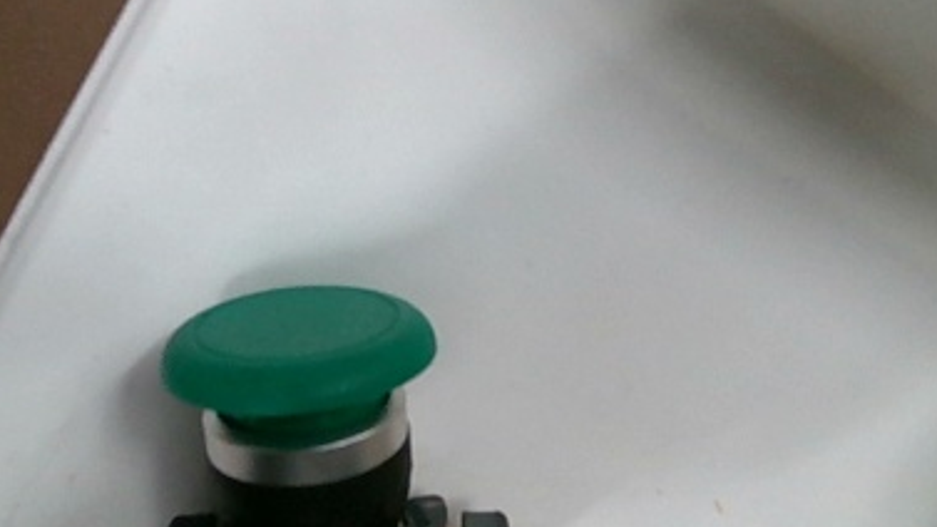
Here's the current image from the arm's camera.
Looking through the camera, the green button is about 13.0cm away.
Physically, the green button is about 3.7cm in length.
